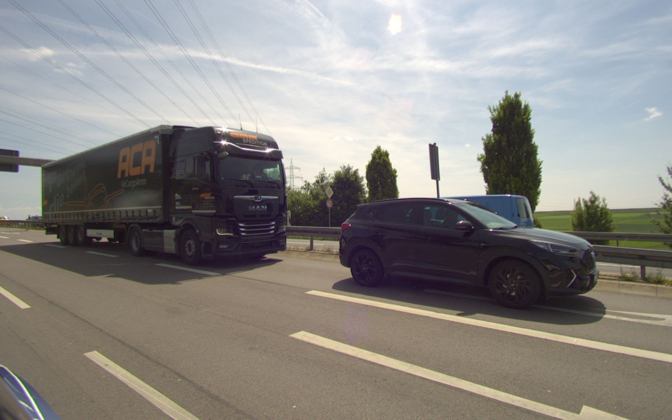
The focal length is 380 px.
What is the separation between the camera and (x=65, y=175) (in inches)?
683

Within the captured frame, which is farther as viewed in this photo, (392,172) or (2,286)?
(392,172)

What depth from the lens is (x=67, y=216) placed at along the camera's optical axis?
16.8m

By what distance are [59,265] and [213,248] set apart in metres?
5.39

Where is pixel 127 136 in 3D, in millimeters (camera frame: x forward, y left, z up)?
(12643, 6987, 2392)

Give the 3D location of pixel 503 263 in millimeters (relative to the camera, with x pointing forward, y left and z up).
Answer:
(5756, -2510, -775)

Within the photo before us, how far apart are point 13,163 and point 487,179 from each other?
133 feet

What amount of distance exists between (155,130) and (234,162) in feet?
8.05

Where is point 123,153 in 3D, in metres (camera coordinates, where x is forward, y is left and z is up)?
(13.05, 7.34, 1.92)

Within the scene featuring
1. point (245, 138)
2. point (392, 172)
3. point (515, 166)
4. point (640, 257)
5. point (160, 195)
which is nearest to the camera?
point (640, 257)

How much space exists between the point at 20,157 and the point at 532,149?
143ft

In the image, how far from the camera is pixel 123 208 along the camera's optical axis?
42.6ft

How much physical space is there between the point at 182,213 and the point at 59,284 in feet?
11.0

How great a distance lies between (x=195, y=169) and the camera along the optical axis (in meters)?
10.1

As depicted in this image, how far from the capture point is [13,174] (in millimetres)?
35395

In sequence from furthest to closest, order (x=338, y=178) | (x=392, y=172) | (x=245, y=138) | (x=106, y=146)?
(x=338, y=178)
(x=392, y=172)
(x=106, y=146)
(x=245, y=138)

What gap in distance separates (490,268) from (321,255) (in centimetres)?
609

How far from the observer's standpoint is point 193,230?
36.2 feet

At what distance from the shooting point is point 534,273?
17.8 ft

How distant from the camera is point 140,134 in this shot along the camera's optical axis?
12.2m

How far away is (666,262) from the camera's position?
265 inches

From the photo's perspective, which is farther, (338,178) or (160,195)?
(338,178)
